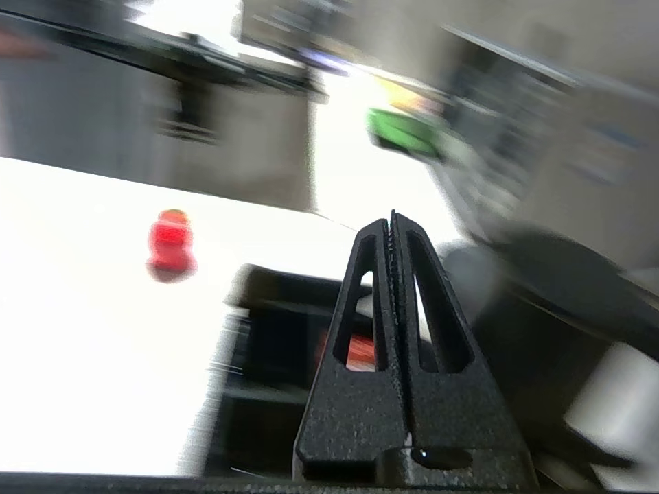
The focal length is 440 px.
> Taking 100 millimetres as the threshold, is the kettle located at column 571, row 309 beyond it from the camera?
yes
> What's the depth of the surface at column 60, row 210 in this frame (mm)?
588 millimetres
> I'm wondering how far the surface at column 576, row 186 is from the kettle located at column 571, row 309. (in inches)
13.8 inches
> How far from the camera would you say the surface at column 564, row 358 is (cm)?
29.0 centimetres
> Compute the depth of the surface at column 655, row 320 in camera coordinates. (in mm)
291 millimetres
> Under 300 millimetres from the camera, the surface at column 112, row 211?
no
